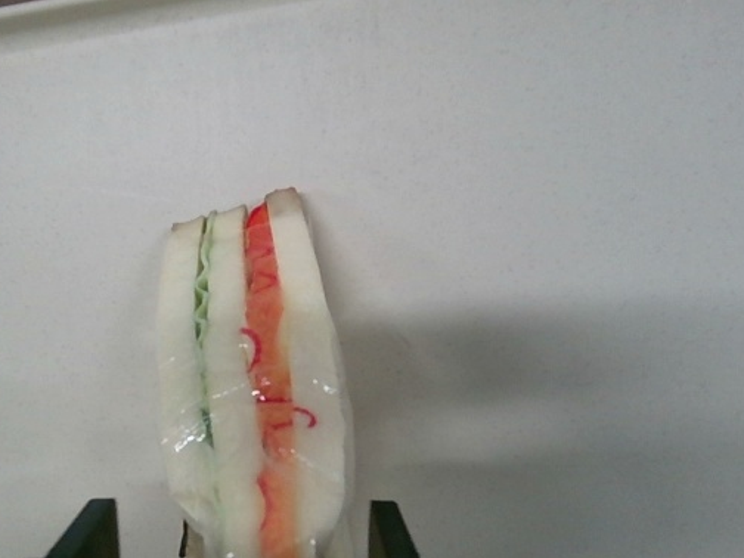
Query: L/R offset to the sandwich at (254, 448) from the tips?
Result: 0.4 centimetres to the right
Query: In the gripper frame, what's the up/down move from the current aim to the sandwich at (254, 448)?
Result: 2.8 centimetres up
